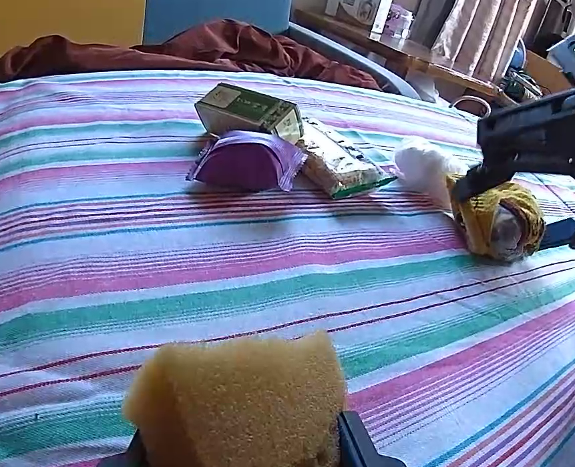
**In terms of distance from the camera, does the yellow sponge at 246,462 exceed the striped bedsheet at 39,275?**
no

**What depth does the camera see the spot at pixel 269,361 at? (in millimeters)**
approx. 104 mm

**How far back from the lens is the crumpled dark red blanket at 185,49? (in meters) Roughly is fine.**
approx. 0.55 m

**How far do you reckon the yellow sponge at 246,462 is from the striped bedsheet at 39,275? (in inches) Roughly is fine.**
approx. 5 in

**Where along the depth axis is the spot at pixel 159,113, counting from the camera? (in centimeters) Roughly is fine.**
approx. 31 cm

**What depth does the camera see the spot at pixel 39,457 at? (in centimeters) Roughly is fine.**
approx. 9 cm

